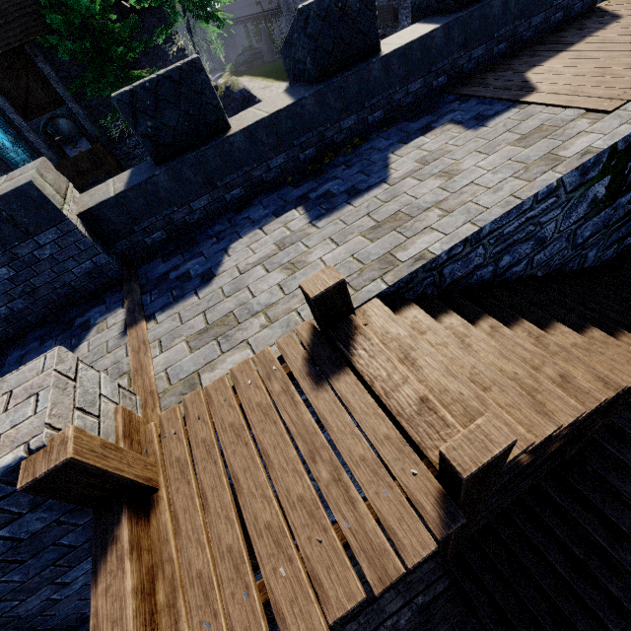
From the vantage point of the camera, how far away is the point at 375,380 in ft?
8.16

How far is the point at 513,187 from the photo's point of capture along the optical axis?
3.77 meters

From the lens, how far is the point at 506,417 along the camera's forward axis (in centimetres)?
223

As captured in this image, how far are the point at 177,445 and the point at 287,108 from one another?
5.11 meters

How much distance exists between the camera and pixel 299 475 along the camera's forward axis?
7.27ft

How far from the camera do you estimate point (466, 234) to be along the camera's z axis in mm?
3514

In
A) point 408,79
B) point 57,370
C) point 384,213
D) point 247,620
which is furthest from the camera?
point 408,79

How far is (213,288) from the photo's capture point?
13.9 feet

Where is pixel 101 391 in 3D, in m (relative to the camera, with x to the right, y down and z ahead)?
(-1.88, 0.67, 2.77)

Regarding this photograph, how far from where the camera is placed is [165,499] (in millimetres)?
2389

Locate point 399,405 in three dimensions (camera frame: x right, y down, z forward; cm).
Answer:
(62, 66, 230)

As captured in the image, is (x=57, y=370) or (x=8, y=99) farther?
(x=8, y=99)

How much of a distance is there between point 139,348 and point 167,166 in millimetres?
2876

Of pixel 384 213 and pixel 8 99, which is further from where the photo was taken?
pixel 8 99

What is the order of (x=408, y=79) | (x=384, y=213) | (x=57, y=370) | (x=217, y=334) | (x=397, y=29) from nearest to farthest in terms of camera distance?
1. (x=57, y=370)
2. (x=217, y=334)
3. (x=384, y=213)
4. (x=408, y=79)
5. (x=397, y=29)

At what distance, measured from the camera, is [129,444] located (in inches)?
103

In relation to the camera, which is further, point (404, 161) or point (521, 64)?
point (521, 64)

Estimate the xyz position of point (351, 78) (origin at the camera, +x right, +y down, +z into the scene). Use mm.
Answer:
(602, -3969, 5281)

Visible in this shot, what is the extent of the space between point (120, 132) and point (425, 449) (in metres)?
26.4

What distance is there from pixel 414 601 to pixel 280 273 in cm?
682

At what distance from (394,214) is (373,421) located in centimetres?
288

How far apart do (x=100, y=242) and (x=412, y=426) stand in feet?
17.1

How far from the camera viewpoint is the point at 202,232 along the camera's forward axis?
5398 mm
